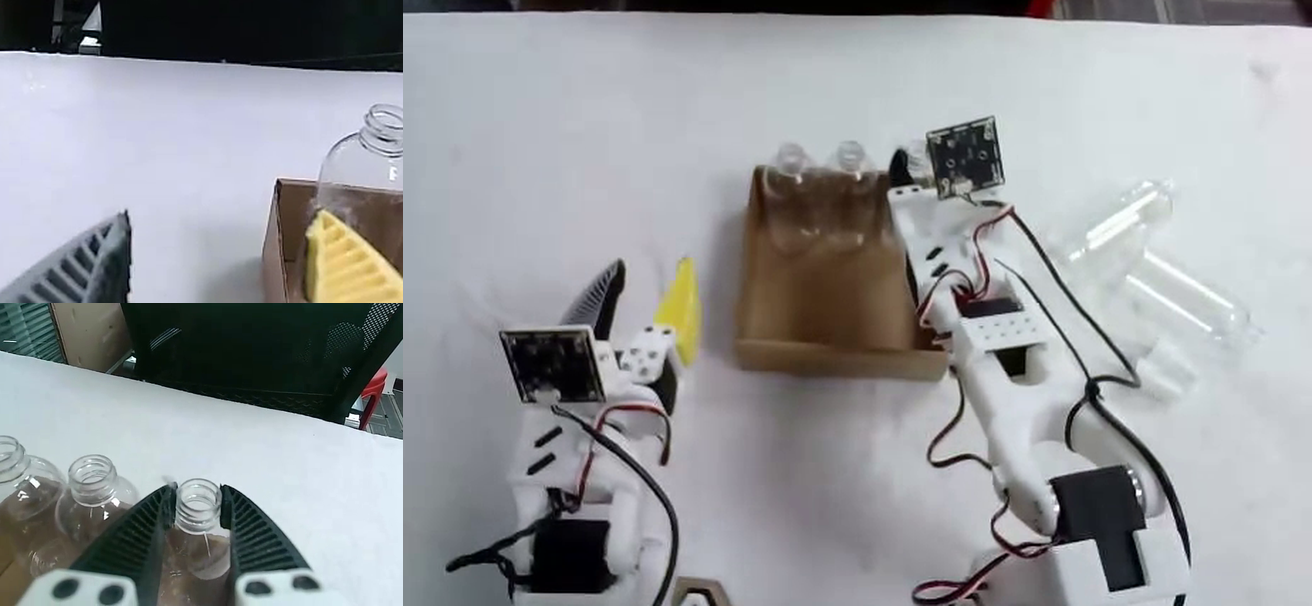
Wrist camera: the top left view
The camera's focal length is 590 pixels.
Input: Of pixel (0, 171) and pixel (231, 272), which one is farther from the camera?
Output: Pixel (0, 171).
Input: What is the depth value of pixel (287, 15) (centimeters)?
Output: About 66.0 centimeters.
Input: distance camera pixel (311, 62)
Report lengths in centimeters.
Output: About 70.7 centimeters.
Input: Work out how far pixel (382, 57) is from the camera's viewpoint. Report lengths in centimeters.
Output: About 71.8 centimeters.
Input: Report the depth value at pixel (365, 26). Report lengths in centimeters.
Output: About 67.9 centimeters.
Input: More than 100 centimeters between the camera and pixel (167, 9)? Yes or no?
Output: No.
